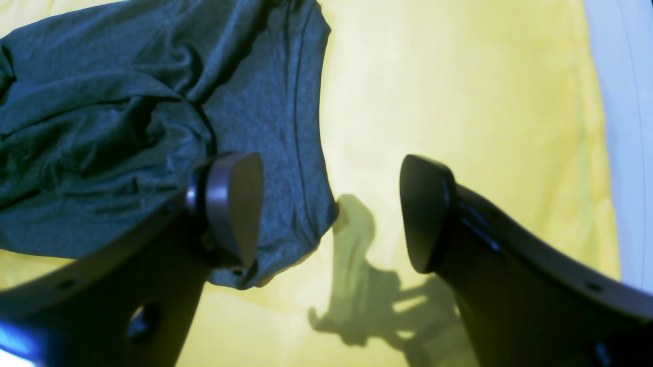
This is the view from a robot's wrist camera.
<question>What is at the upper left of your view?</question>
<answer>A crumpled dark cloth</answer>
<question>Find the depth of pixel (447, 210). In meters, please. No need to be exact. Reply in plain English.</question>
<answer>The depth is 0.07 m.</answer>
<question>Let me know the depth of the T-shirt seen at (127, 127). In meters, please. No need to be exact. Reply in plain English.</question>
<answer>Maybe 0.22 m.</answer>
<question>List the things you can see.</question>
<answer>Dark cloth, yellow surface, two black gripper fingers, shadow, pale bluish strip</answer>
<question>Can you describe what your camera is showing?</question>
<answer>My two black gripper fingers are open over a yellow surface, with a crumpled dark blue-grey cloth lying on the left and a pale bluish strip along the right edge.</answer>
